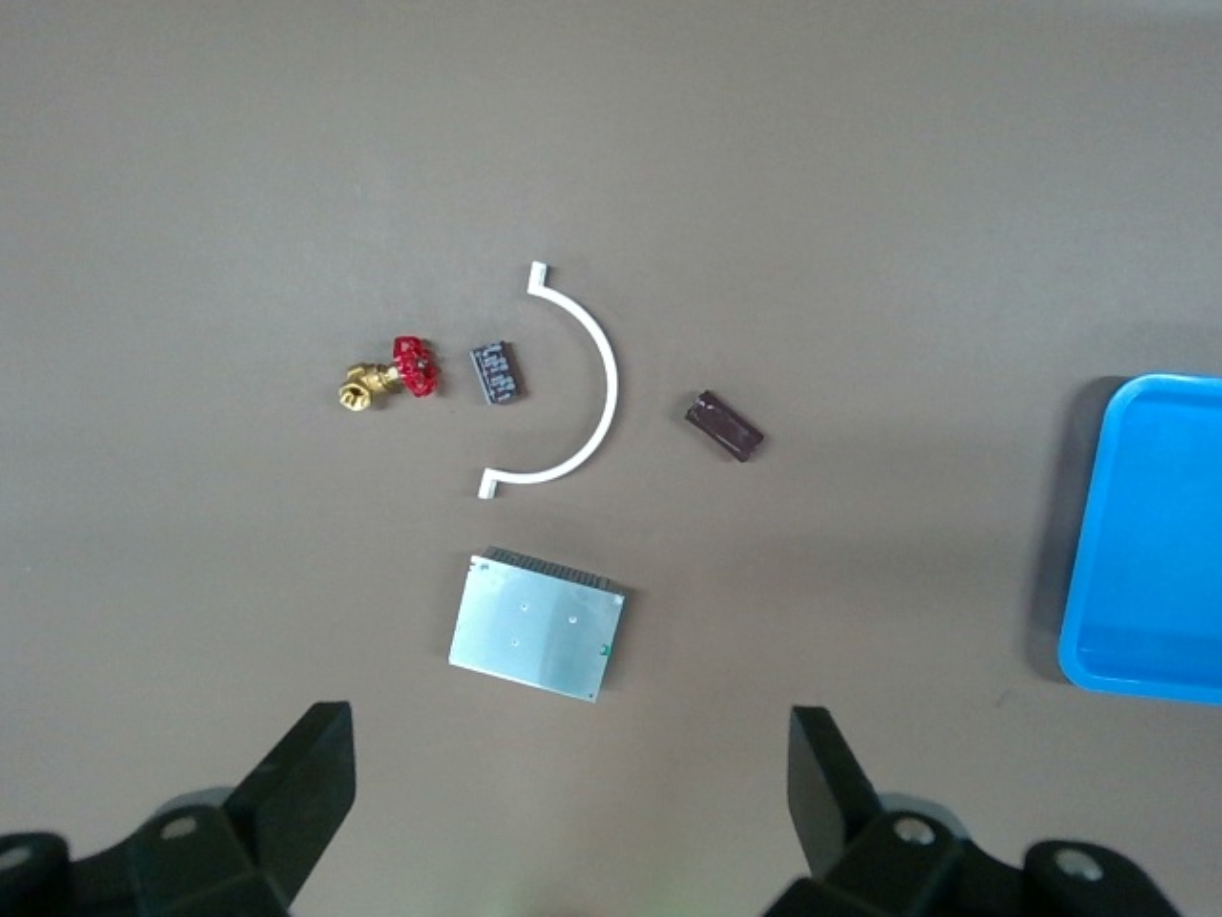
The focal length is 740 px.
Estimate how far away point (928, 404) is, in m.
0.609
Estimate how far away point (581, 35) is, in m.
0.579
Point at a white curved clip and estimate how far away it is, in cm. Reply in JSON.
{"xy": [537, 287], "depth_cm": 59.2}
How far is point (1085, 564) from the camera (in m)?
0.591
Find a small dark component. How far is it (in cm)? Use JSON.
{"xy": [711, 415], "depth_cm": 60.0}
